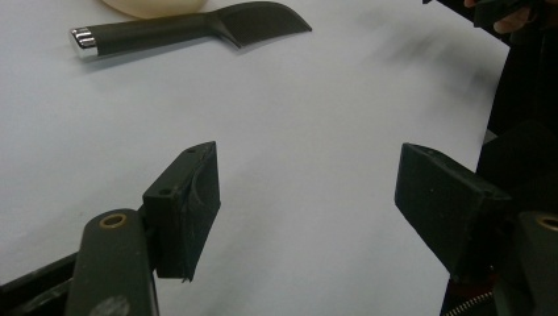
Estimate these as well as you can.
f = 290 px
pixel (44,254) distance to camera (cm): 12.8
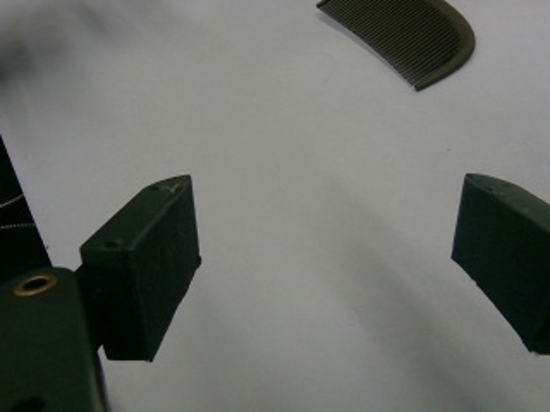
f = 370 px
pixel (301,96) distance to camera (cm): 21.9
